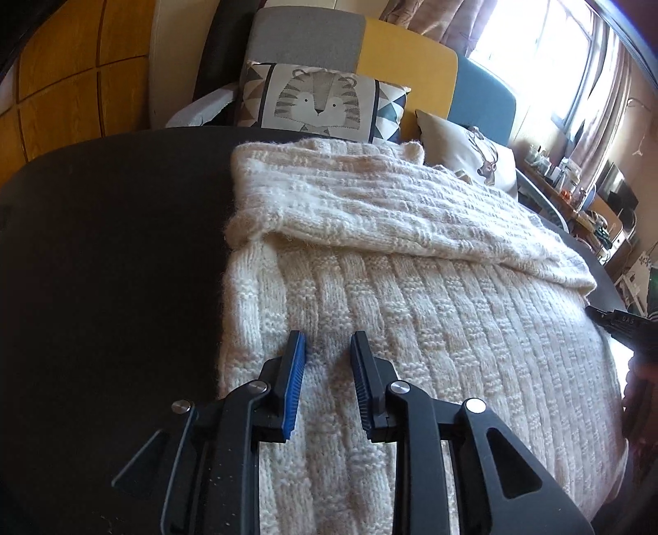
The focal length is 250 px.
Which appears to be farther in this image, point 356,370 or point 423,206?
point 423,206

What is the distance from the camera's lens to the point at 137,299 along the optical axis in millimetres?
120

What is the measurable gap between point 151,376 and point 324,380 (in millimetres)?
85

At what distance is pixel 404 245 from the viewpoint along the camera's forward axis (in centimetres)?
14.9

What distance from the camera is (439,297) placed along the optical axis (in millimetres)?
141

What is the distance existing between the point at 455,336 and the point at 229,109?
82.3 cm

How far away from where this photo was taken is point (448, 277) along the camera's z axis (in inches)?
6.02

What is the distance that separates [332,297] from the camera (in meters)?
0.129

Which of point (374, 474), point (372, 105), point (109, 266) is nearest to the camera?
point (374, 474)

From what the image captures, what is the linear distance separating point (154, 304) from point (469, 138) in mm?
948

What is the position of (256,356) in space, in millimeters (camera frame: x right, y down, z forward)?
(-29, 35, 101)

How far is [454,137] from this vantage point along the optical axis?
0.663 metres

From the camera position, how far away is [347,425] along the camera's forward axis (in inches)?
3.61

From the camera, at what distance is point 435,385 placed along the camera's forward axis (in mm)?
108

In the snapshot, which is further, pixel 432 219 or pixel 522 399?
pixel 432 219

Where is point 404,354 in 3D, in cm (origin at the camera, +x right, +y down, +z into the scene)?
(3.9, 4.0, 11.5)

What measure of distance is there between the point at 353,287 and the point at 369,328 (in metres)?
0.025
